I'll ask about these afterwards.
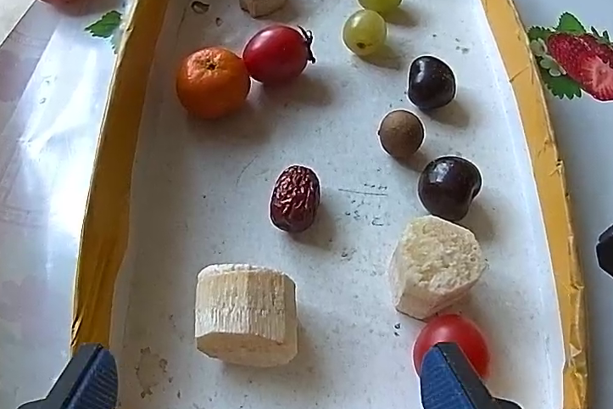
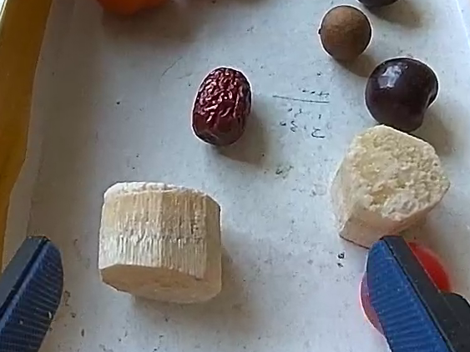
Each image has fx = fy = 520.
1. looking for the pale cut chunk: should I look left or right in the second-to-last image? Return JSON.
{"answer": "right"}
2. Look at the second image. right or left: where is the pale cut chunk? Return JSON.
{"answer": "left"}
